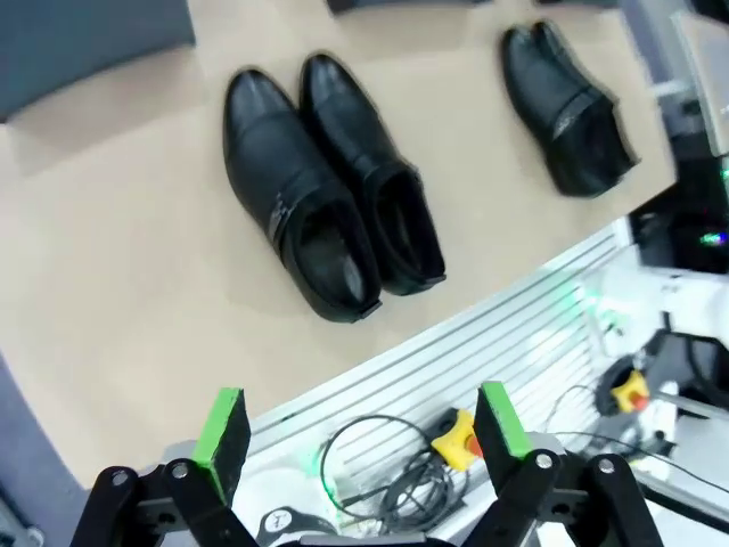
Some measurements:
From the lens, the spot at pixel (647,89) is about 680mm away.
The vector from the spot at pixel (693,205) to the spot at pixel (308,155) has a length of 1826mm.
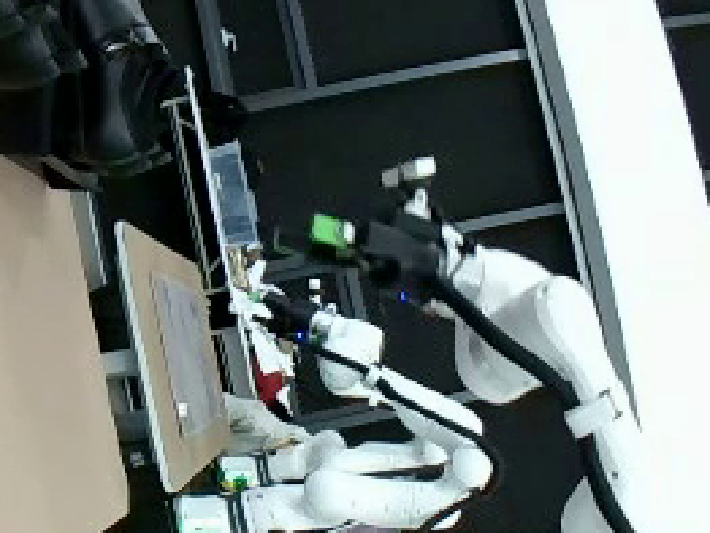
From the lens, the spot at pixel (567,6) is about 4911mm away.
The vector from the spot at pixel (570,74) to the spot at pixel (667,344) has a length of 1443mm.
